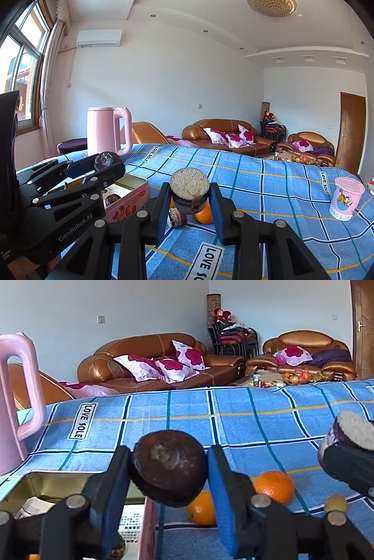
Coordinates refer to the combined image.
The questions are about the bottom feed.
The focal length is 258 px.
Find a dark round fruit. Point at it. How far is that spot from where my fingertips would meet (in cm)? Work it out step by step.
Where the fingertips would meet: pixel (168, 454), depth ≈ 13.1 cm
Dark round fruit: pixel (170, 468), depth ≈ 10.7 cm
Ahead = object depth − fingertip depth = 10.7 − 13.1 = -2.4 cm
Right of the fingertips ≈ 0.1 cm
Down from the fingertips ≈ 0.0 cm
Total distance = √(ahead² + right² + down²) = √((-2.4)² + 0.1² + 0.0²) = 2.4 cm
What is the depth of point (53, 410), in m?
0.485
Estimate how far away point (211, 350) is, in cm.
429.6
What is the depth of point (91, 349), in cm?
271.8
